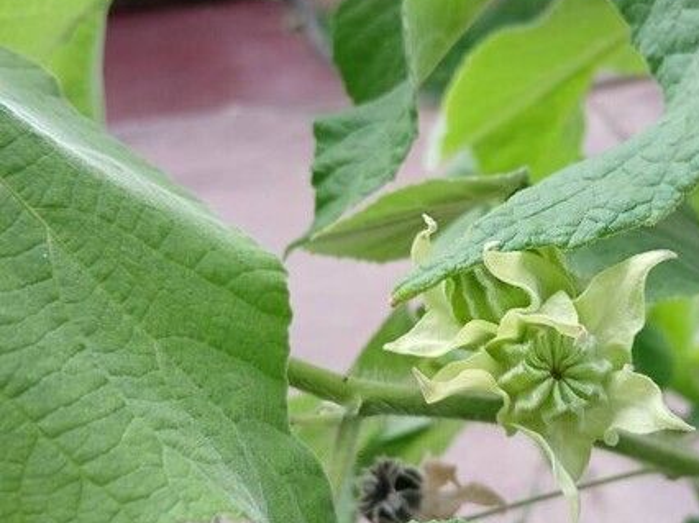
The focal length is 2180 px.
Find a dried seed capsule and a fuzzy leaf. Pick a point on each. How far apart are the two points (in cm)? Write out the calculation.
Dried seed capsule: pixel (391, 494), depth ≈ 41.6 cm
Fuzzy leaf: pixel (409, 213), depth ≈ 41.1 cm
Difference across the image ≈ 5.3 cm
Depth difference = 41.6 - 41.1 = 0.5 cm
Distance = sqrt(difference across the image^2 + depth difference^2) = sqrt(5.3^2 + 0.5^2) = 5.3 cm
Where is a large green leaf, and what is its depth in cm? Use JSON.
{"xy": [424, 33], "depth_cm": 42.7}
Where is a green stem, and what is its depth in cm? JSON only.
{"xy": [627, 448], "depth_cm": 38.5}
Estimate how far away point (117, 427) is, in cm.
31.8
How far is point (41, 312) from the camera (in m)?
0.324
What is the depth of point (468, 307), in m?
0.338
